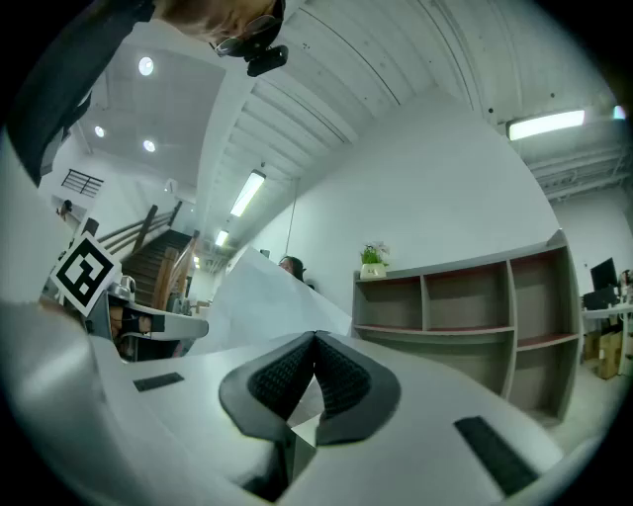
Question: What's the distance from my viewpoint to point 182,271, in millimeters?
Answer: 2745 millimeters

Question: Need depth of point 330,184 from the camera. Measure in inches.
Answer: 54.8 inches

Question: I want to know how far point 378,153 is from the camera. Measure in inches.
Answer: 40.2 inches

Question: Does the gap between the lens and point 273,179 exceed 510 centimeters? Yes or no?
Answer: no

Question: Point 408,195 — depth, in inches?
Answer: 29.1 inches

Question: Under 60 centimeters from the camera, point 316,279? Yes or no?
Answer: no

